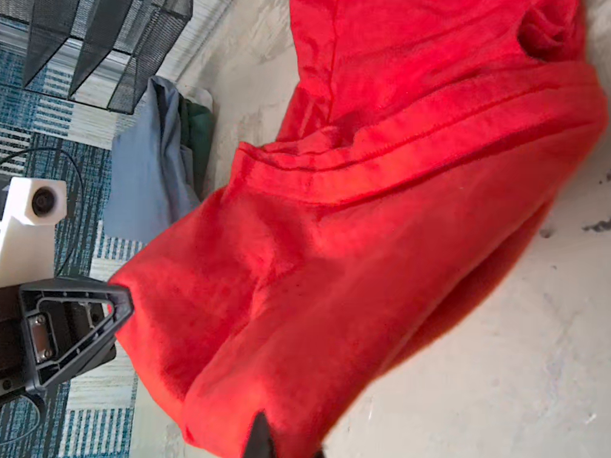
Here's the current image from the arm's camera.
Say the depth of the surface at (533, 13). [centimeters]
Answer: 19.9 cm, roughly.
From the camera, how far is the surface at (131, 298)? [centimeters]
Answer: I'd estimate 26.5 cm.
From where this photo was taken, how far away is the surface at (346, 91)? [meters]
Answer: 0.295 m, roughly.
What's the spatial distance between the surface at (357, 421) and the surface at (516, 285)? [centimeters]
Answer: My estimate is 13.6 cm.
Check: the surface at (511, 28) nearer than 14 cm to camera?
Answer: No
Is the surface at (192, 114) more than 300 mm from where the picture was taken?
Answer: Yes
